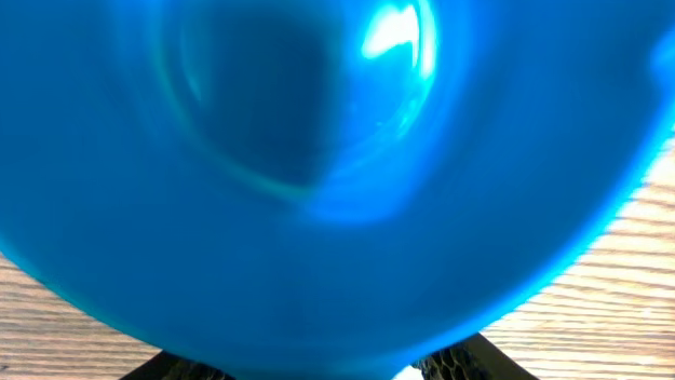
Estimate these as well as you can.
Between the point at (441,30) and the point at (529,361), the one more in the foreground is the point at (441,30).
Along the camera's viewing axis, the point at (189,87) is 0.081 m out.
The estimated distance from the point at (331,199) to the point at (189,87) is 0.043 m.
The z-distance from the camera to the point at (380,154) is 0.088 m.
